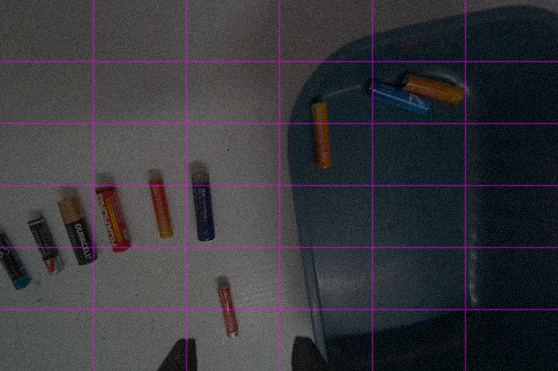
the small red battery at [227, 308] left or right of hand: Left.
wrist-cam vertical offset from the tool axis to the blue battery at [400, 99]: 58 millimeters up.
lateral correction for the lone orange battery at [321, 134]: 52 millimeters right.
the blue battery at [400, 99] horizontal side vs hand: Right.
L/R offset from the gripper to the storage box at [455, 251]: 168 millimeters right.
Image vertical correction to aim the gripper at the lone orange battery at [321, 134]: Up.
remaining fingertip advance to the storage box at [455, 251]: 118 millimeters.
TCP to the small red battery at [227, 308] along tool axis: 98 millimeters.
